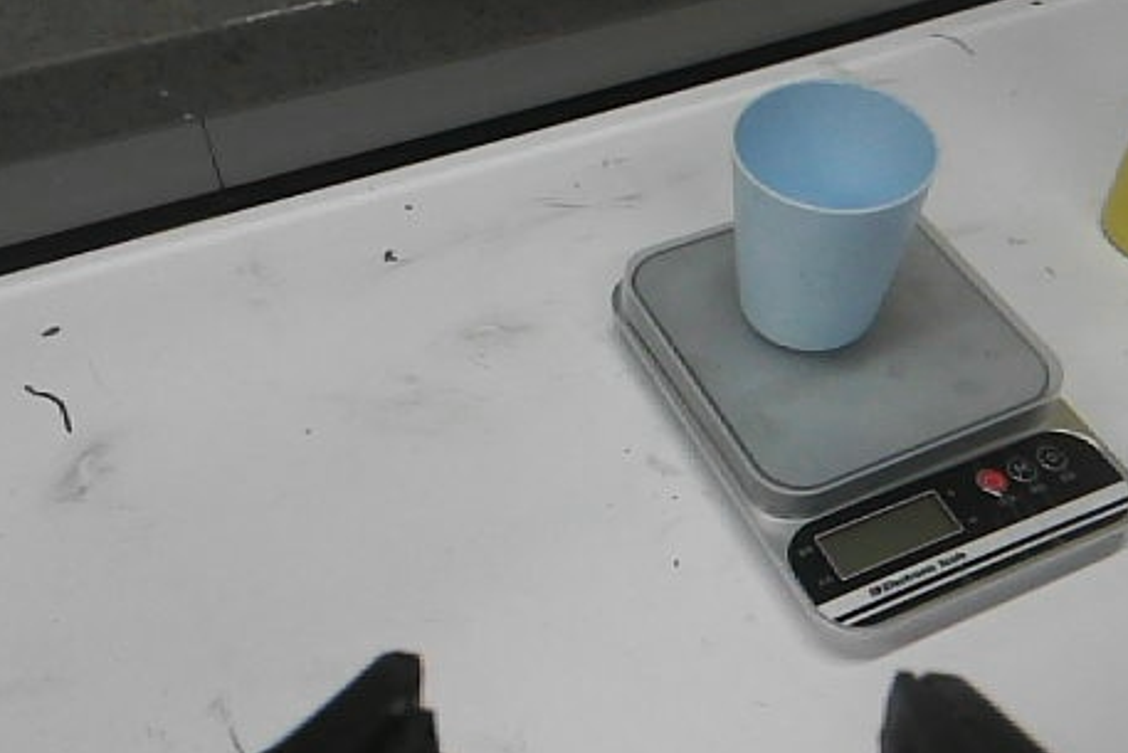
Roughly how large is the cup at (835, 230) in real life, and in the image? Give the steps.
Actual span ≈ 9.9 cm
Edge pixels: (835, 82), (835, 346)
Span in pixels = 346 - 82 = 264 px
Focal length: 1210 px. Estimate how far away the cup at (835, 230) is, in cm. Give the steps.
Depth = focal length * actual span / span in pixels = 1210 * 9.9 / 264 = 45.4 cm
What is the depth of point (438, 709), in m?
0.42
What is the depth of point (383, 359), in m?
0.53
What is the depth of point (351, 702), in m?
0.10
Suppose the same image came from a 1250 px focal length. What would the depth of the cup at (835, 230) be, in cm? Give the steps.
Depth = focal length * actual span / span in pixels = 1250 * 9.9 / 264 = 46.9 cm
